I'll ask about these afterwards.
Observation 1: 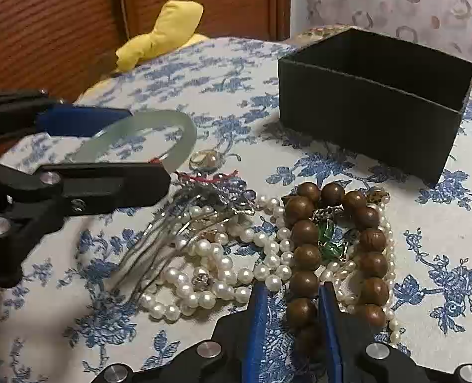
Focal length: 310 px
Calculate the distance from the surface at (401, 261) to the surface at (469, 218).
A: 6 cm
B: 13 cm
A
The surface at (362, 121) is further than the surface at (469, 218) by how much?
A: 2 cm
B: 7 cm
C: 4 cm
C
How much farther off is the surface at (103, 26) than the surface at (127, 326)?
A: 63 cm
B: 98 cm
A
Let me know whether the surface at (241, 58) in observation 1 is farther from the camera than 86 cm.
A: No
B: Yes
A
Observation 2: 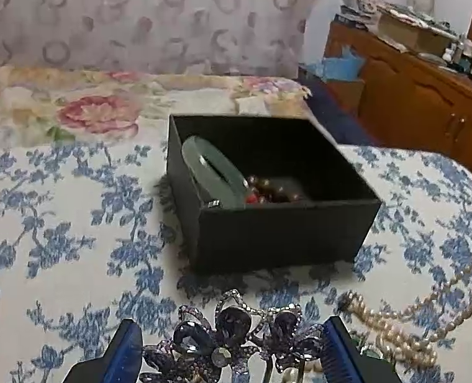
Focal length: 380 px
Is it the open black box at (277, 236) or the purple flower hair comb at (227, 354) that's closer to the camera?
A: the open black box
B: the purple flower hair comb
B
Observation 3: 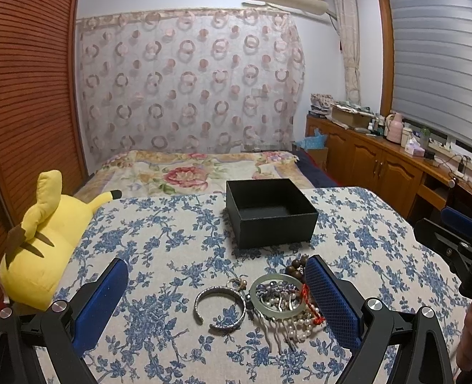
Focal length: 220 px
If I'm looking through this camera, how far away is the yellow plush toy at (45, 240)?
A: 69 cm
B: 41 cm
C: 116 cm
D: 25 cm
B
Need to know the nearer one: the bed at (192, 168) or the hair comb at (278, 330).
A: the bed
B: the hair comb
B
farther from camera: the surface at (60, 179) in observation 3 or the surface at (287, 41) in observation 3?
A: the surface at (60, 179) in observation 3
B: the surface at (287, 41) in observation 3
B
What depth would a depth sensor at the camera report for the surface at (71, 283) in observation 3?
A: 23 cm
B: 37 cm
A
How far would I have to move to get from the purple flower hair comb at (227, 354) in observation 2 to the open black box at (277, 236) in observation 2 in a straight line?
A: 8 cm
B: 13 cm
B
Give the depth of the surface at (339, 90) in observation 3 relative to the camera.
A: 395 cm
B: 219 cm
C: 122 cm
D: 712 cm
B
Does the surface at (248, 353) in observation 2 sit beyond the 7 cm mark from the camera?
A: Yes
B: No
A
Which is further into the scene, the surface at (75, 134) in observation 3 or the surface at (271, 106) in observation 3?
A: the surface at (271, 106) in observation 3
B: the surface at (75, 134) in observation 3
A
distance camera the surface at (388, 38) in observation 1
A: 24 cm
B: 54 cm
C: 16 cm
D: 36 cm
A
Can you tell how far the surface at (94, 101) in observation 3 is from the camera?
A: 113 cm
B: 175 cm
B
